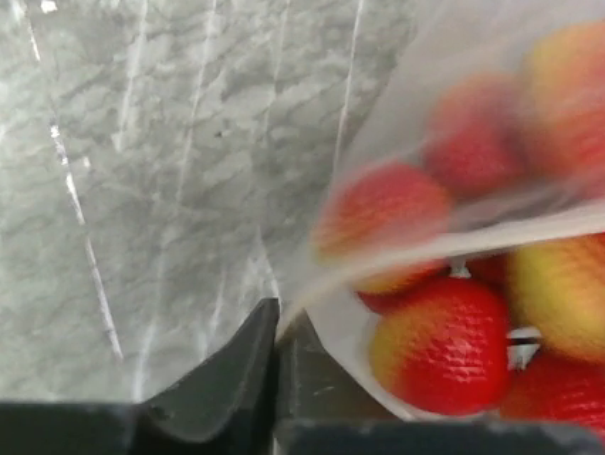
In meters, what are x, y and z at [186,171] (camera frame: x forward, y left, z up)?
(0.248, 0.051, 0.025)

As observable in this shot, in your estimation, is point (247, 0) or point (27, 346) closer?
point (27, 346)

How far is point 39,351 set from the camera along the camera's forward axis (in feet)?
0.744

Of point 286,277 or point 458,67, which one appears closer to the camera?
point 286,277

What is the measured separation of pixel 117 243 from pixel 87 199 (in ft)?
0.072

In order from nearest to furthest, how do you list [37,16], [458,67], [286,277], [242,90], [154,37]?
[37,16], [154,37], [242,90], [286,277], [458,67]

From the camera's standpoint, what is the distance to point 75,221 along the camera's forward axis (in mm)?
228

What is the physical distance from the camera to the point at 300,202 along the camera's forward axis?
0.277 m

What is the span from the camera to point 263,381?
0.091m

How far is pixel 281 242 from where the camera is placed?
27.5 centimetres

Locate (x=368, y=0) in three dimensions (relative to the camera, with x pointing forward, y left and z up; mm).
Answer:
(283, -33, 114)

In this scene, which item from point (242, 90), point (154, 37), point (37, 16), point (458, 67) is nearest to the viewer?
point (37, 16)

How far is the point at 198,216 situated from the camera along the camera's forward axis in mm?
253

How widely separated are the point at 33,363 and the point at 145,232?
0.231 ft

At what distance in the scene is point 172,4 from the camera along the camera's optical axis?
0.238 m

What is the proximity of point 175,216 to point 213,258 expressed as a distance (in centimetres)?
2.6

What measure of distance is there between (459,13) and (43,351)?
0.880 ft

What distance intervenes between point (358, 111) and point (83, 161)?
0.137 m

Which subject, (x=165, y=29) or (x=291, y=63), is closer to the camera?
(x=165, y=29)

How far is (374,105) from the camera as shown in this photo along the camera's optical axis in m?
0.292

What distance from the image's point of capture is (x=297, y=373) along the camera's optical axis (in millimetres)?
93

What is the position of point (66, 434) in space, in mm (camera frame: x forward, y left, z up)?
(33, 14, -12)

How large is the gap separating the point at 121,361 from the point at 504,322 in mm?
172
